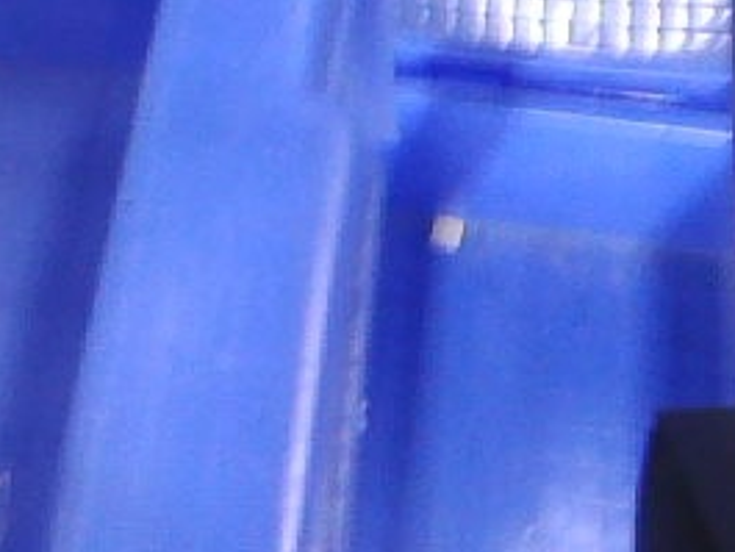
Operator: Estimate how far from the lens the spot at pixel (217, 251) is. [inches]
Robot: approximately 5.0 inches
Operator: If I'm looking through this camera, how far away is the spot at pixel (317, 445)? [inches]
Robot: approximately 5.0 inches
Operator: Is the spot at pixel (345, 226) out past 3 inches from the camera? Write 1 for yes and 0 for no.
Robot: 1
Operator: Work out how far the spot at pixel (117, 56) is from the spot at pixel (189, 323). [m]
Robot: approximately 0.216 meters
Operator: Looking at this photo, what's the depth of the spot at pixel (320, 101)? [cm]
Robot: approximately 13.4 centimeters
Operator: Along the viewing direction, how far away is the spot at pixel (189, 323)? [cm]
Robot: approximately 12.5 centimeters
